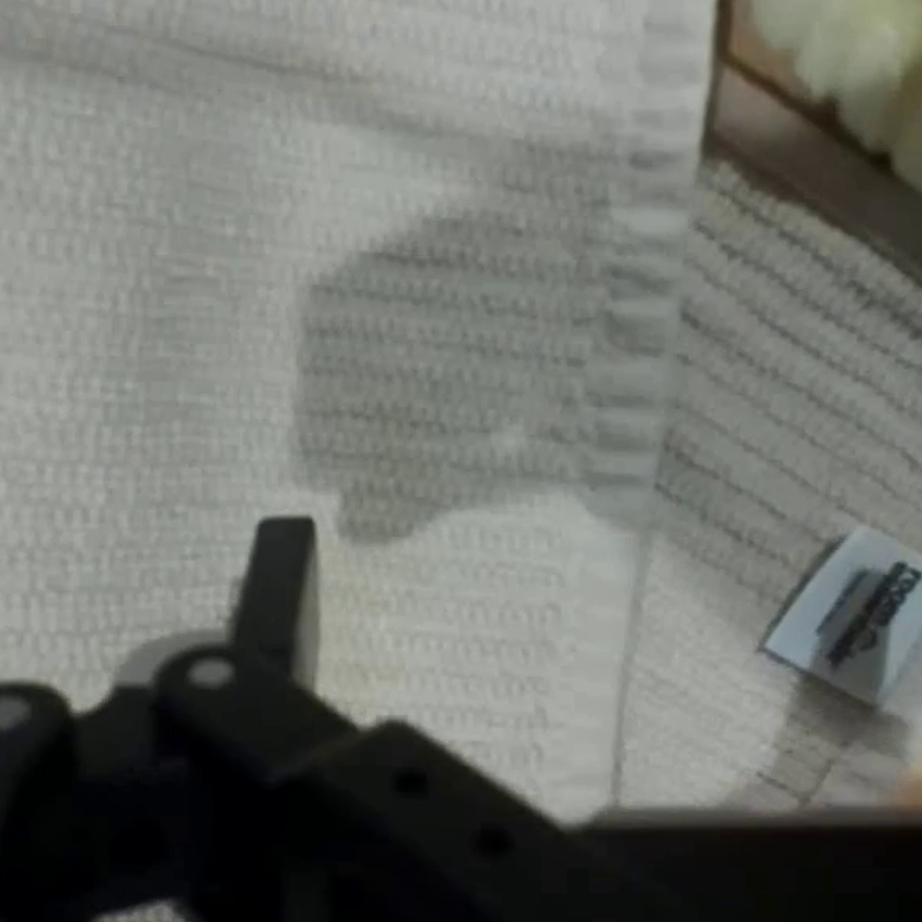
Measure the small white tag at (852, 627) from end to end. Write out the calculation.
True size ≈ 2.5 cm
Edges: (818, 678), (907, 547)
Apparent size = sqrt((907 - 818)^2 + (678 - 547)^2) = 158 px
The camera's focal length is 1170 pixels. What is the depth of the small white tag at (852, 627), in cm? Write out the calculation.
Distance = focal length * true size / apparent size = 1170 * 2.5 / 158 = 18.5 cm
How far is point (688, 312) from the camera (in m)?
0.18
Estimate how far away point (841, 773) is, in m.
0.19
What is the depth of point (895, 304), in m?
0.18
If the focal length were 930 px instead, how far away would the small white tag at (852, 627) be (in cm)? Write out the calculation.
Distance = focal length * true size / apparent size = 930 * 2.5 / 158 = 14.7 cm
